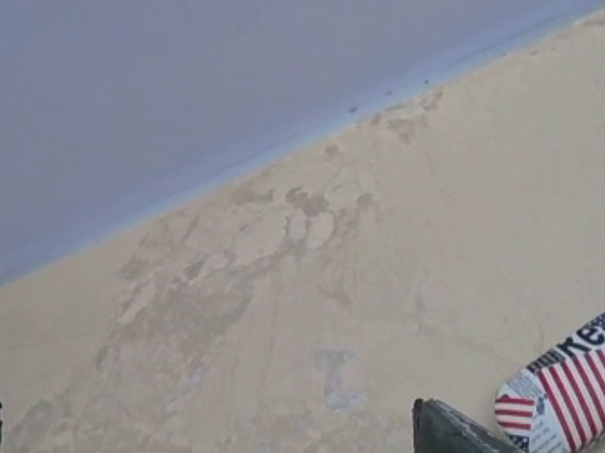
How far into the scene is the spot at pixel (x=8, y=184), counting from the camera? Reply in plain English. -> The spot at pixel (x=8, y=184) has a depth from the camera of 67.5 centimeters.
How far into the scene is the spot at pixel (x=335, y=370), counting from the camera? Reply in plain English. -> The spot at pixel (x=335, y=370) has a depth from the camera of 54.1 centimeters.
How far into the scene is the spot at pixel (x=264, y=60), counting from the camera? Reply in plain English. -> The spot at pixel (x=264, y=60) has a depth from the camera of 69.6 centimeters.
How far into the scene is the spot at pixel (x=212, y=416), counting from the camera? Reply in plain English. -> The spot at pixel (x=212, y=416) has a depth from the camera of 53.9 centimeters.
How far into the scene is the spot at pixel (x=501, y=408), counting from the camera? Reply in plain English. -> The spot at pixel (x=501, y=408) has a depth from the camera of 46.0 centimeters.
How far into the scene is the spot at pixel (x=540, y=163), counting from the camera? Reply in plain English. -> The spot at pixel (x=540, y=163) has a depth from the camera of 63.6 centimeters.
